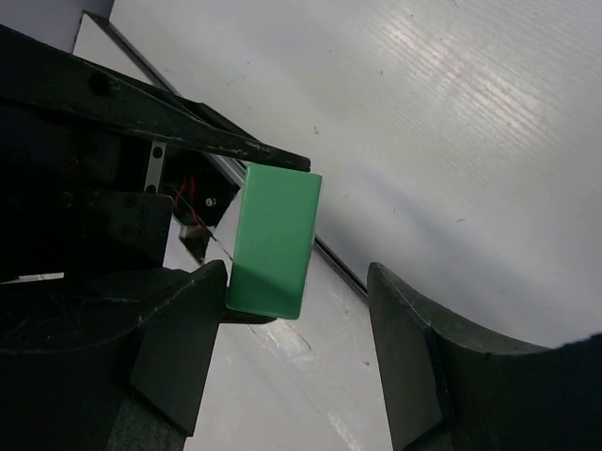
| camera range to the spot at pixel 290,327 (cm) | 42.1 |
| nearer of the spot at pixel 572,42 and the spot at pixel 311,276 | spot at pixel 572,42 |
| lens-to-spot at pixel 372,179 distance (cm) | 35.0 |
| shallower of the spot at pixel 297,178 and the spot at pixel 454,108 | spot at pixel 297,178 |
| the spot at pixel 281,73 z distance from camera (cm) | 38.9 |
